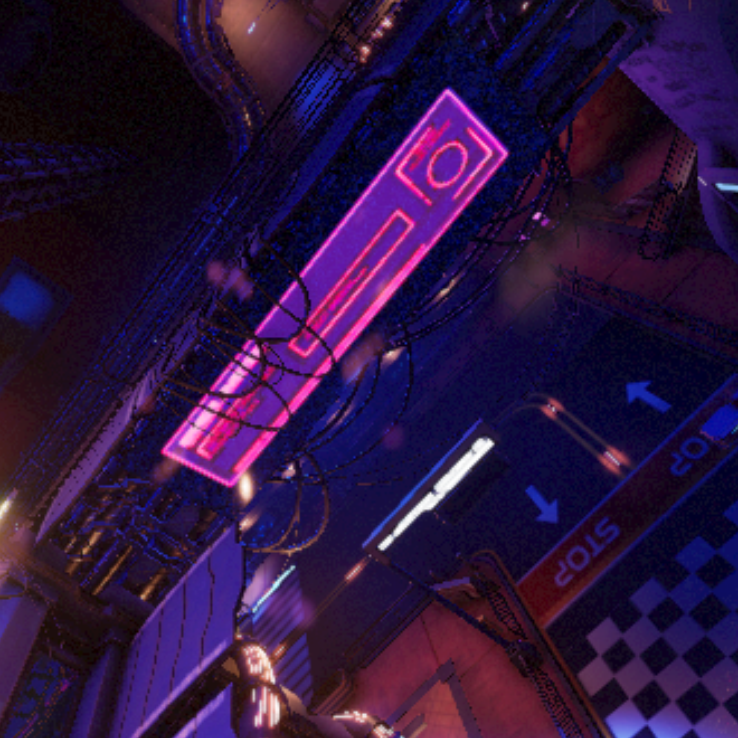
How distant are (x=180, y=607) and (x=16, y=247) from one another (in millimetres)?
45041

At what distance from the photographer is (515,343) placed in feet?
132

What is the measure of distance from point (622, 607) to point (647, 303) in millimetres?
14347

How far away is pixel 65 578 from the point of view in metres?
15.4

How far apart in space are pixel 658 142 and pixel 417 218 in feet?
88.8

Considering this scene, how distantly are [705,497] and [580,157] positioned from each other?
1000 inches

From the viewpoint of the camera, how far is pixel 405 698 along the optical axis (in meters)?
27.6

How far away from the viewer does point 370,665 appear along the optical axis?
30842 mm

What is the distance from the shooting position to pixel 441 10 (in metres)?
13.8

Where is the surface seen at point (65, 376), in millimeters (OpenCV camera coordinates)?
(-24219, 646, 53761)

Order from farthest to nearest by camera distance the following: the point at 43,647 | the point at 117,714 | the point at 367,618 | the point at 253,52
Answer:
the point at 253,52
the point at 367,618
the point at 43,647
the point at 117,714

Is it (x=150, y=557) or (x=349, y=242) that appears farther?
(x=150, y=557)

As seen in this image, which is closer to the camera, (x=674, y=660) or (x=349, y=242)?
(x=349, y=242)

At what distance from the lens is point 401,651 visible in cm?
2979

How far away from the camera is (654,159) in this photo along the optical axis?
40.8 m

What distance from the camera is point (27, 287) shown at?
51.6 meters

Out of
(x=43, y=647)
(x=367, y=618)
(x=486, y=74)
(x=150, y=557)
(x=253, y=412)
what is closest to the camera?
(x=43, y=647)

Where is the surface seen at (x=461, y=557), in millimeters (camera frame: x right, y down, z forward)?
(3498, 7680, 29282)

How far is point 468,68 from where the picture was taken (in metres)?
18.5

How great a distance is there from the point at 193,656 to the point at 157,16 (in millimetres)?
44972

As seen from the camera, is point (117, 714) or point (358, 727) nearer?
point (117, 714)

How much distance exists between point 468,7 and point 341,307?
7.93 meters

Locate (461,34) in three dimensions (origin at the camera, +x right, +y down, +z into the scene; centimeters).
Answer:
(198, -780, 1806)
